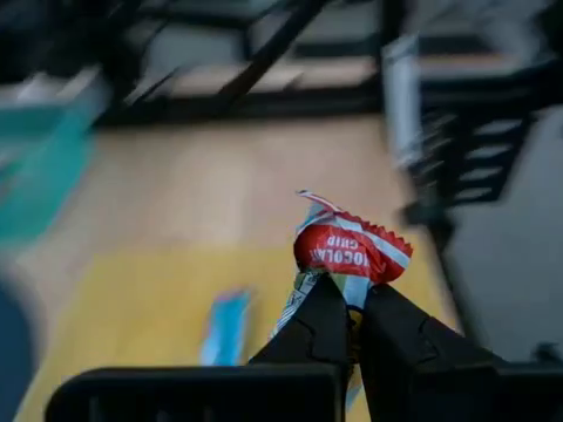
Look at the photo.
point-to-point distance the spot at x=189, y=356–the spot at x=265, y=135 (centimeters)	32
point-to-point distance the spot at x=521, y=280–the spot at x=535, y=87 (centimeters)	97
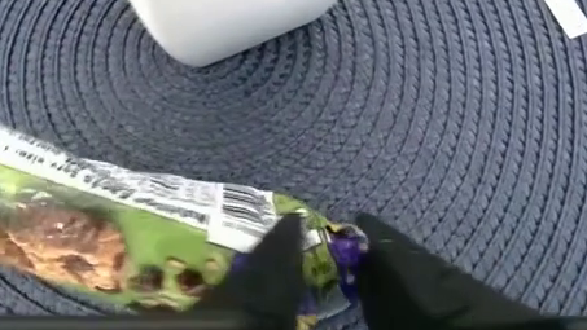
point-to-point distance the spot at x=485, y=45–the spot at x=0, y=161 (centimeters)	14
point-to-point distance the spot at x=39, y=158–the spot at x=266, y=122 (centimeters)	6
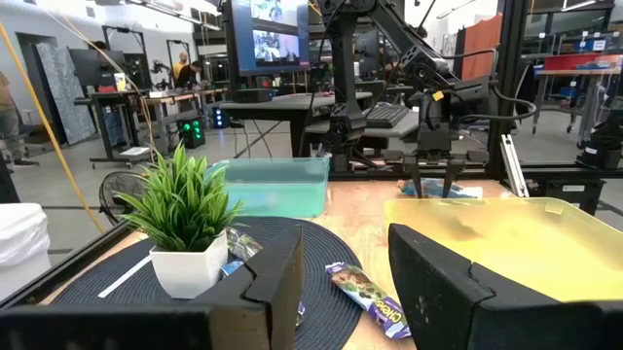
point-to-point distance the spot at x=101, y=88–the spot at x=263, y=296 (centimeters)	455
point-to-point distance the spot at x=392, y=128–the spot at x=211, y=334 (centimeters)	112
